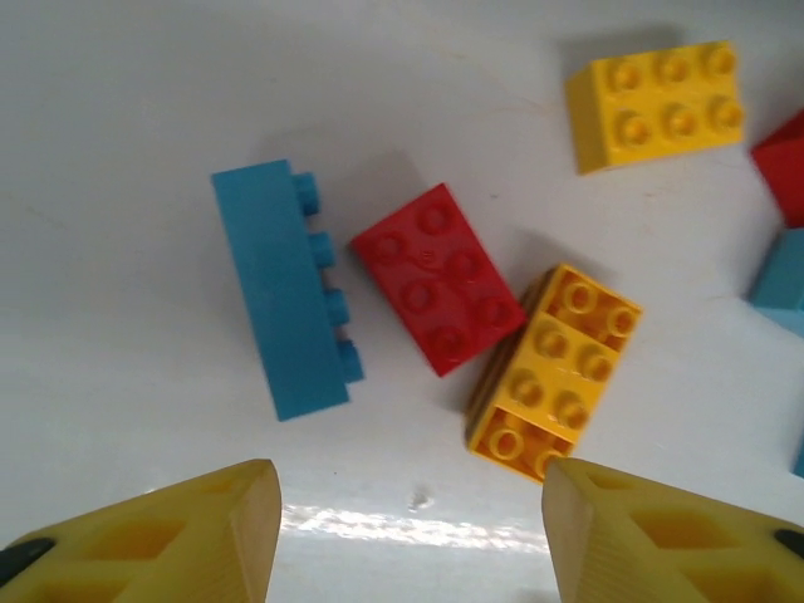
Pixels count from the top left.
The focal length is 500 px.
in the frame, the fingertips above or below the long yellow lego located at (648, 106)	below
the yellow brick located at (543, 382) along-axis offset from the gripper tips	54mm
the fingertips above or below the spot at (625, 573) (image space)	above
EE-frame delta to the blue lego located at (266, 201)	left 35mm; up 42mm; forward 49mm
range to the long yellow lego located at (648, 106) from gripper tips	131mm
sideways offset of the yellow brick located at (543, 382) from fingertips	right 40mm
